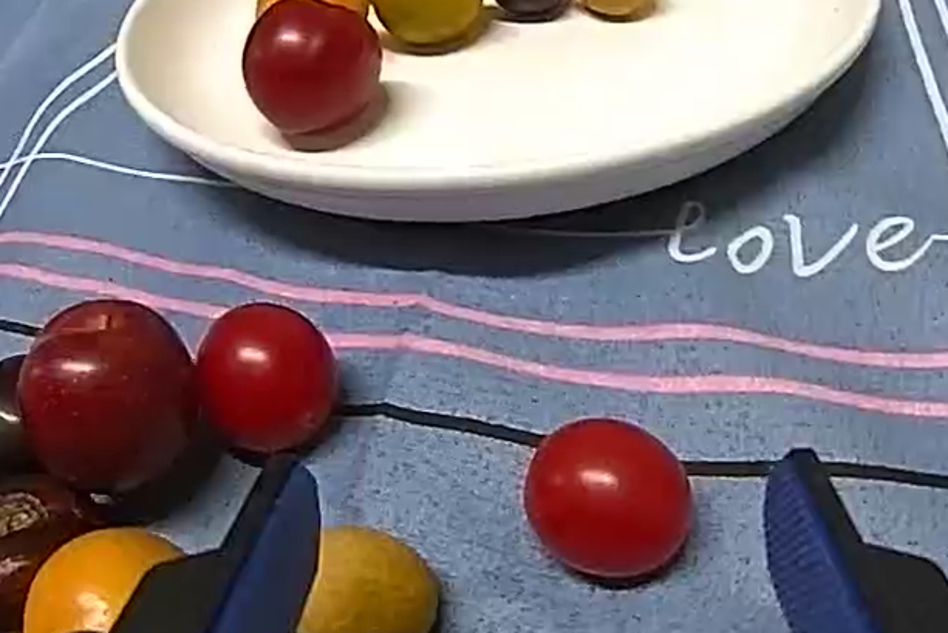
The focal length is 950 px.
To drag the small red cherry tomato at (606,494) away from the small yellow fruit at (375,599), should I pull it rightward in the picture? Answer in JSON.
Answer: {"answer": "yes"}
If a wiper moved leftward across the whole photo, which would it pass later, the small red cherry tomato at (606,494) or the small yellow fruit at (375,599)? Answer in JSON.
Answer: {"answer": "the small yellow fruit"}
